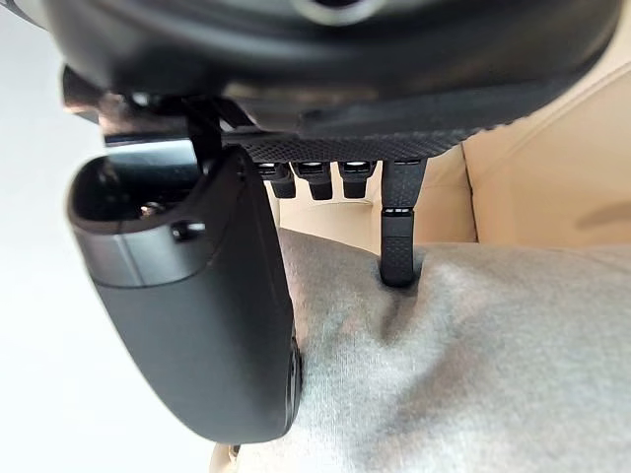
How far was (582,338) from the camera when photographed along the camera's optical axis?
0.086 metres

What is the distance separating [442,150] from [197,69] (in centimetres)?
6.5

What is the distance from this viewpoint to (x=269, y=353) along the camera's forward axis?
7.4cm

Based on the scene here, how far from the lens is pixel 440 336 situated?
0.328ft

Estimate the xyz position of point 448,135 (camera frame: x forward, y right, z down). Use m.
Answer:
(0.070, 0.030, -0.025)

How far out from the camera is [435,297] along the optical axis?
10.6 centimetres

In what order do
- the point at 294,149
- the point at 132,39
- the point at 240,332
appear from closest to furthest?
the point at 132,39, the point at 240,332, the point at 294,149

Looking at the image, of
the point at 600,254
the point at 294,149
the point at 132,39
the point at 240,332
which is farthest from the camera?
the point at 600,254

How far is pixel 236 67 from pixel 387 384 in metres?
0.095

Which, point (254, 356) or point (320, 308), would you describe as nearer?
point (254, 356)

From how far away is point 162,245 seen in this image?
4.5 cm

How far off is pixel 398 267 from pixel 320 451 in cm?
7.1

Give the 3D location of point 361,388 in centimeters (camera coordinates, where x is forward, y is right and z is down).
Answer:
(9.5, 1.2, 4.8)

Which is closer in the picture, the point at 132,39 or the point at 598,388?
the point at 132,39

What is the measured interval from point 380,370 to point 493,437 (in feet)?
0.113

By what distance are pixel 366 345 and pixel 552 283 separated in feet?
0.223

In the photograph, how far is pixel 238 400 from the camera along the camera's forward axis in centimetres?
7.4

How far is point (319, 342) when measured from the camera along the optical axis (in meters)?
0.100

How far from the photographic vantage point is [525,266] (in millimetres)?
111

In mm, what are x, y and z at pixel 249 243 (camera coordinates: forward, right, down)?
(62, -15, 1)

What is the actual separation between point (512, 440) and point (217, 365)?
0.264ft

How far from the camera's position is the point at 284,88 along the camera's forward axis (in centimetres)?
5.1

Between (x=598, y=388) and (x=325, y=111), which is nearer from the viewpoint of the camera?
(x=325, y=111)
